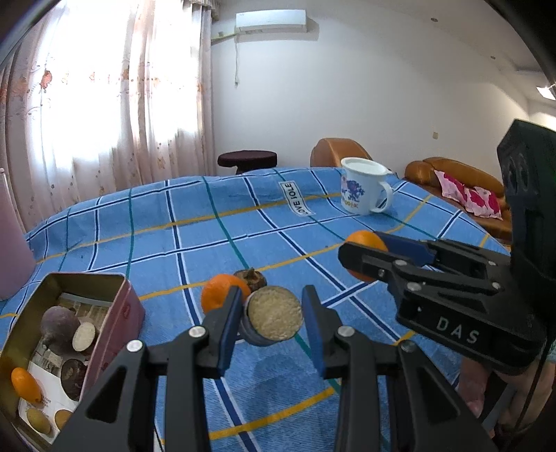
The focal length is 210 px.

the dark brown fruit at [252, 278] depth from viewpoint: 21 centimeters.
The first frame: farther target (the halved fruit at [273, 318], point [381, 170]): Point [381, 170].
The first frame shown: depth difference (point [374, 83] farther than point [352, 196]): 141 centimeters.
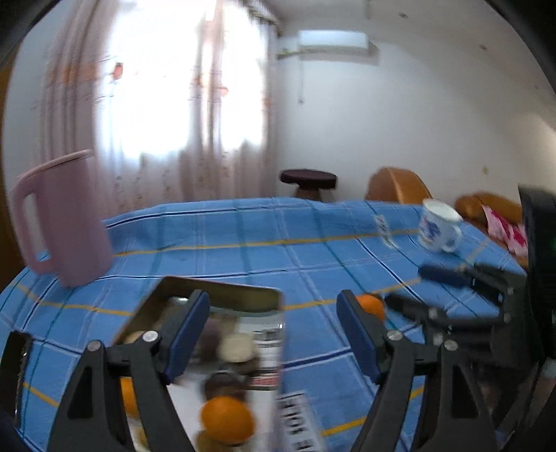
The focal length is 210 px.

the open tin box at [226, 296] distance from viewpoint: 23 centimeters.
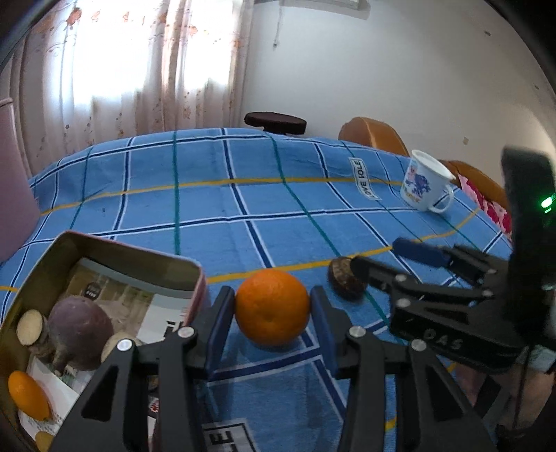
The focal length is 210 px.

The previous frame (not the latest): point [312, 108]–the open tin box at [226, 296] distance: 256 centimeters.
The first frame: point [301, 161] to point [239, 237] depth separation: 207 centimeters.
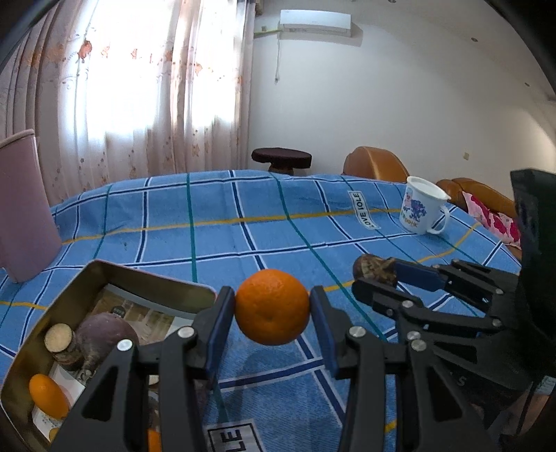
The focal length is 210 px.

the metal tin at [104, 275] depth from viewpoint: 16 centimeters.
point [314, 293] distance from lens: 11 centimeters.
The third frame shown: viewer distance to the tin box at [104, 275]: 14 centimeters.
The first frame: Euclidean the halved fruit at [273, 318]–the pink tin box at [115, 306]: 13 centimeters.
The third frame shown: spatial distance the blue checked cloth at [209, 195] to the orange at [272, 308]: 20 centimeters.
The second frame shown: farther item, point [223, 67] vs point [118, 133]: Point [223, 67].
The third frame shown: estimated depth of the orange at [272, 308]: 11 centimeters.
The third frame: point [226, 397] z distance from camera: 10 centimeters.
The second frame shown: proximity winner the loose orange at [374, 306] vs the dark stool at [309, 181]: The loose orange.
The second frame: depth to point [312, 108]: 215 centimeters.
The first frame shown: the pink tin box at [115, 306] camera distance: 13 centimeters.
